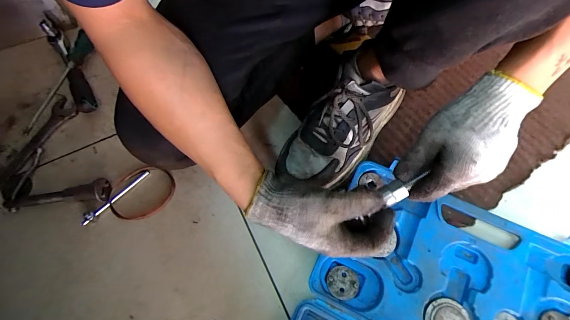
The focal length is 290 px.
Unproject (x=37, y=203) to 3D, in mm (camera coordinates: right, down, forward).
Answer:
(-348, 61, 409)

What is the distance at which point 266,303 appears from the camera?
1.234 feet

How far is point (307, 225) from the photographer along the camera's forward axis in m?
0.283

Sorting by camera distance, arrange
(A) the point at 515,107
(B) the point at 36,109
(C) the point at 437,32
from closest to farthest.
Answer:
1. (C) the point at 437,32
2. (A) the point at 515,107
3. (B) the point at 36,109

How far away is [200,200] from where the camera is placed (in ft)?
1.411

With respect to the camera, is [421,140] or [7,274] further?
[7,274]

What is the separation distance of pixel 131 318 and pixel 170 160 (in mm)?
206

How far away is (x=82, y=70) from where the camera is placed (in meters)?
0.519

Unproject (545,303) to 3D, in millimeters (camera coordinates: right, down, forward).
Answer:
(325, 179, 362)

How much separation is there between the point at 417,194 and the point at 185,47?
292mm

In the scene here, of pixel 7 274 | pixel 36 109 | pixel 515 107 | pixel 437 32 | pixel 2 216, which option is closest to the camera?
pixel 437 32

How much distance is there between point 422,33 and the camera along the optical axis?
24.4cm

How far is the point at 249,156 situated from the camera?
0.307 m

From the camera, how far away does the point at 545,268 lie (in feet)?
1.224

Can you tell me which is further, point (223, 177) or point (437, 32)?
point (223, 177)

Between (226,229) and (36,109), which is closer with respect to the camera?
(226,229)

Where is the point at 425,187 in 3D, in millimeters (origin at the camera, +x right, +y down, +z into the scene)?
(149, 29, 309)

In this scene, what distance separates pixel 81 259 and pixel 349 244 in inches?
14.14

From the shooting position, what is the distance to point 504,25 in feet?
0.652

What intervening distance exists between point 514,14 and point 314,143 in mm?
247

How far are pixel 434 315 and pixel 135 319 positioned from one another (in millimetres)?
370

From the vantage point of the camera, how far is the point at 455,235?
37.9 cm

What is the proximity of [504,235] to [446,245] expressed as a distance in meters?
0.103
